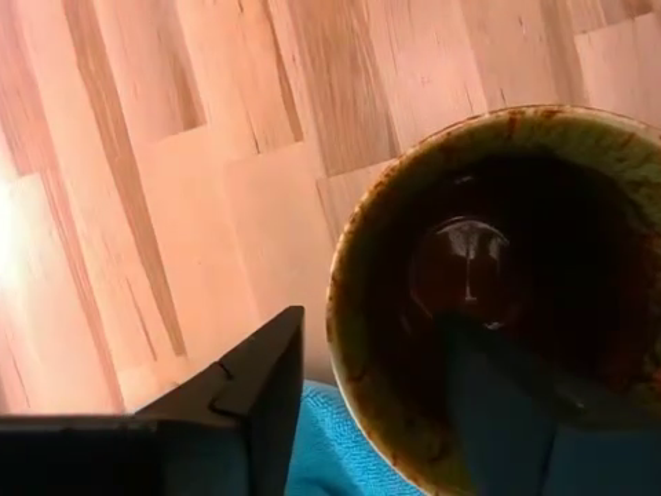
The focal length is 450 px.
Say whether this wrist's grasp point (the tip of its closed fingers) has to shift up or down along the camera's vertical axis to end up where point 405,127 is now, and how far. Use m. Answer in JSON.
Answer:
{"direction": "up", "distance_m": 0.078}

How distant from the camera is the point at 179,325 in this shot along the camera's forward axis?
236 mm

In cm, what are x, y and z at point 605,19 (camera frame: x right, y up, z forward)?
(12.3, 10.2, 19.7)

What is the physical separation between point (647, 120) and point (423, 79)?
0.102 meters

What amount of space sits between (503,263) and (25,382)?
0.263m

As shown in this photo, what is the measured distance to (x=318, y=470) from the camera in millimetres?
208

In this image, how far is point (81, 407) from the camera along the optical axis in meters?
0.247

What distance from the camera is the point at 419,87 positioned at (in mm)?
211

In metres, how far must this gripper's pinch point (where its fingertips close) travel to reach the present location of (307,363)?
0.124

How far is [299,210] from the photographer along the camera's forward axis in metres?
0.223

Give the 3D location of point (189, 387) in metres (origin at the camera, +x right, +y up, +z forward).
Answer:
(-0.021, -0.021, 0.067)

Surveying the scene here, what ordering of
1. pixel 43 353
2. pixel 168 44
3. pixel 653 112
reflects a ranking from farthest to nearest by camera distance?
pixel 43 353 > pixel 168 44 > pixel 653 112

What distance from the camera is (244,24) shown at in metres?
0.222

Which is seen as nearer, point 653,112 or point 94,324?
point 653,112

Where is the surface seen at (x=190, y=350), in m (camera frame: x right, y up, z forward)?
(-0.074, -0.054, 0.236)

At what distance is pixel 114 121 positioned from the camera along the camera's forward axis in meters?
0.236

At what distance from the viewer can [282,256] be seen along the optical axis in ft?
0.740

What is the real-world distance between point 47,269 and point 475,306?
22.6 cm

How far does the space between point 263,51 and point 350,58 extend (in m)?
0.044

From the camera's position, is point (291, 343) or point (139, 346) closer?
point (291, 343)

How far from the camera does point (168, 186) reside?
23.3 cm

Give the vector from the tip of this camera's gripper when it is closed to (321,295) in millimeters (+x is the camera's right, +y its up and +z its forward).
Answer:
(-16, -4, 114)

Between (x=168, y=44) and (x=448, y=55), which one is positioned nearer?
(x=448, y=55)

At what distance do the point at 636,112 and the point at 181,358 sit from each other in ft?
0.824

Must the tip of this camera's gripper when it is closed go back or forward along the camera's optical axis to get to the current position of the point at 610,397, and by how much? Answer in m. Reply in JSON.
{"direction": "back", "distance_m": 0.046}

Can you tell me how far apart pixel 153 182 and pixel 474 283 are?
0.168 metres

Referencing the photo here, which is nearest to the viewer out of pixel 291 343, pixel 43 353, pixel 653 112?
pixel 291 343
